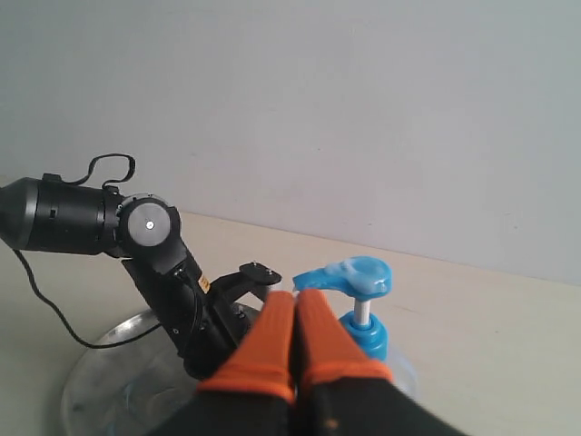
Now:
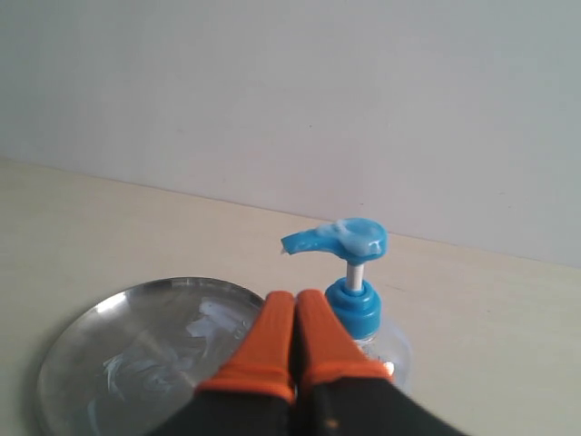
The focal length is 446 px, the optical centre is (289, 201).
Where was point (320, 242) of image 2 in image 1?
[329, 282]
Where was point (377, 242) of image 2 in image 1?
[382, 280]
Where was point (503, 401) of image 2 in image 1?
[509, 422]
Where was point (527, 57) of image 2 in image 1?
[528, 86]
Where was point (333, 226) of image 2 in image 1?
[341, 265]
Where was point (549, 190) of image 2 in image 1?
[553, 212]
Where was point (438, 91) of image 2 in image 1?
[442, 117]
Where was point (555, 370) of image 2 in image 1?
[560, 391]
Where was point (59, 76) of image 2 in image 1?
[76, 104]
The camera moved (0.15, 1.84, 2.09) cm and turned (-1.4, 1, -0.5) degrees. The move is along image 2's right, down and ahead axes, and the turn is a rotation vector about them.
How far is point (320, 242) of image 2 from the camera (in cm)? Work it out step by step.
Same point in image 1: (329, 282)
Lens distortion: small
With the camera's turn undone = (329, 282) rotated by (1.4, -1, 0.5) degrees = (320, 271)
Disparity in y = 271 - 242 = 29 px
Pixels from centre = 271 - 201 = 70 px
Depth = (focal length * move down - pixels from centre * move ahead) / disparity = (446 * 1.84 - 70 * 2.09) / 29 = (820.64 - 146.3) / 29 = 674.34 / 29 = 23.3 cm
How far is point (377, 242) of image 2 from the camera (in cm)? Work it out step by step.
Same point in image 1: (382, 280)
Lens distortion: small
With the camera's turn undone = (382, 280) rotated by (1.4, -1, 0.5) degrees = (373, 269)
Disparity in y = 269 - 242 = 27 px
Pixels from centre = 269 - 201 = 68 px
Depth = (focal length * move down - pixels from centre * move ahead) / disparity = (446 * 1.84 - 68 * 2.09) / 27 = (820.64 - 142.12) / 27 = 678.52 / 27 = 25.1 cm
